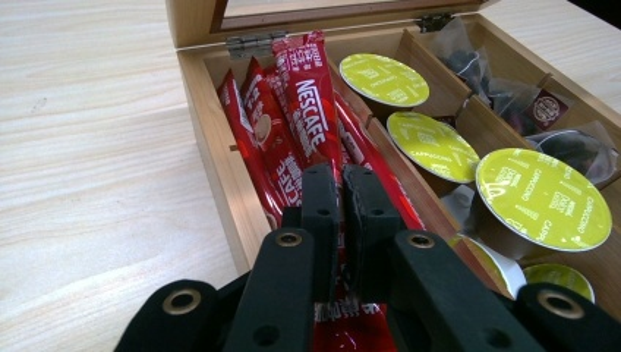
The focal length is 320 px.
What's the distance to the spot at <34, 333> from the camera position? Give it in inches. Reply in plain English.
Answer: The spot at <34, 333> sits 5.9 inches from the camera.
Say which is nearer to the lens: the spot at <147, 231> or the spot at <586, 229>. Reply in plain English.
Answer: Of the spot at <147, 231> and the spot at <586, 229>, the shallower in depth is the spot at <586, 229>.
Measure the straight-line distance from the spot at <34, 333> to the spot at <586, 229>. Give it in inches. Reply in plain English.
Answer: The distance of the spot at <34, 333> from the spot at <586, 229> is about 9.7 inches.
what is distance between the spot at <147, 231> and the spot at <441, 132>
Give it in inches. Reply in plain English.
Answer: The spot at <441, 132> lies at a distance from the spot at <147, 231> of about 6.9 inches.
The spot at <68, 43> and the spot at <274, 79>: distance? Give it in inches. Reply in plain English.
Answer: The real-world distance between the spot at <68, 43> and the spot at <274, 79> is approximately 9.5 inches.
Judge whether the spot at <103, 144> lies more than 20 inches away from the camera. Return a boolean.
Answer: false
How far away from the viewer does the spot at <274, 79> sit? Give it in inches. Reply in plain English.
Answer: The estimated depth of the spot at <274, 79> from the camera is 6.7 inches.
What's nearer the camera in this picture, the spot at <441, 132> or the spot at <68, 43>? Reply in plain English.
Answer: Between the spot at <441, 132> and the spot at <68, 43>, the lens is nearest to the spot at <441, 132>.
